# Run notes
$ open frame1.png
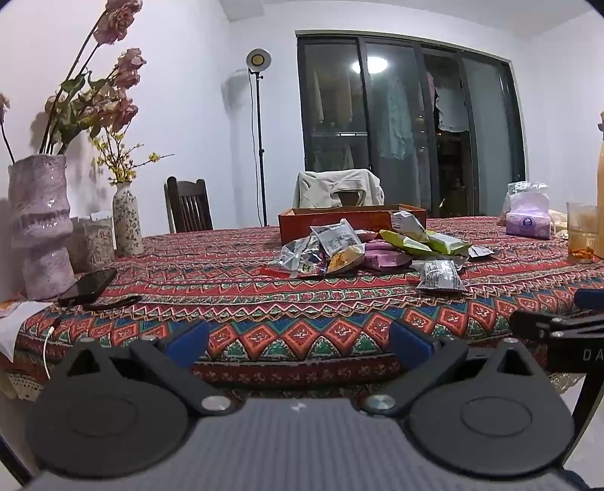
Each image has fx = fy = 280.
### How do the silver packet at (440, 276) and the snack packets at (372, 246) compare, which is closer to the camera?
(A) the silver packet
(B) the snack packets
(A)

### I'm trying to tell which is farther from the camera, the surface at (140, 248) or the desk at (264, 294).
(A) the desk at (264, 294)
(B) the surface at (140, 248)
(B)

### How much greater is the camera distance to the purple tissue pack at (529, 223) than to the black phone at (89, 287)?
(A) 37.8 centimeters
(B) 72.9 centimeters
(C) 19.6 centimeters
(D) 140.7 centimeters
(C)

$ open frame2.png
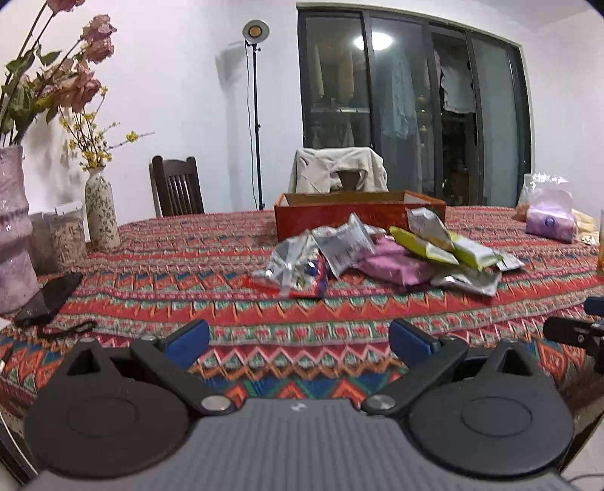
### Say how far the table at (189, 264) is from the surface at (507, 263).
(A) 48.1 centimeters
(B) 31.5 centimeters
(A)

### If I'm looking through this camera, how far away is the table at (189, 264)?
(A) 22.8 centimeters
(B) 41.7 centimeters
(B)

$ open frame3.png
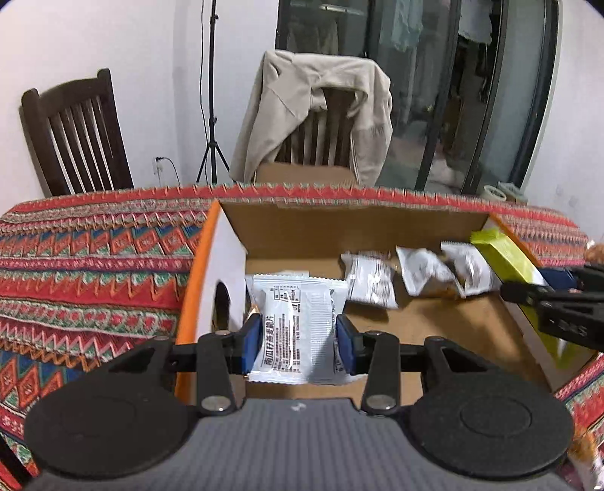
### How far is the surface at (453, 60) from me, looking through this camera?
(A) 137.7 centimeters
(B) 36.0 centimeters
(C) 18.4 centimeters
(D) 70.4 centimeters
(A)

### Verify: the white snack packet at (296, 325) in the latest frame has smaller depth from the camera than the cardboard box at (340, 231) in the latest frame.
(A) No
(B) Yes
(B)

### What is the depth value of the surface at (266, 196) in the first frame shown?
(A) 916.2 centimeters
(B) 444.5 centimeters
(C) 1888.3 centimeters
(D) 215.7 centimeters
(D)

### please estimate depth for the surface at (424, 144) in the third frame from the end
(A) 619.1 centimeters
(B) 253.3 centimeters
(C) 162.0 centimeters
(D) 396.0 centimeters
(B)

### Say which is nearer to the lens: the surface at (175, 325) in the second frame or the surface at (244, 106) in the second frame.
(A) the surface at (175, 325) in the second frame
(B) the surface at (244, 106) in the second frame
(A)

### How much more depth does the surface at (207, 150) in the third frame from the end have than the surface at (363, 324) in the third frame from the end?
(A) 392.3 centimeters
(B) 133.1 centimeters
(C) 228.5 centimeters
(B)

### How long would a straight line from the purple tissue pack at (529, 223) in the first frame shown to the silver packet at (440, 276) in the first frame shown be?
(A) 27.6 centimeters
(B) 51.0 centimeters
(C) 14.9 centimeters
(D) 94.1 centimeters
(B)

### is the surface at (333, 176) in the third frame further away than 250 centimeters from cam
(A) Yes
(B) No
(B)

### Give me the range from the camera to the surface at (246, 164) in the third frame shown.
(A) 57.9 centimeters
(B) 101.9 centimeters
(B)

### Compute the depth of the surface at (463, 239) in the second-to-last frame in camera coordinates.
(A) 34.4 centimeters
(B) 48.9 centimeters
(A)

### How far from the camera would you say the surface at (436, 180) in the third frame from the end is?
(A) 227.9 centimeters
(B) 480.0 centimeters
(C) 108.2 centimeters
(A)

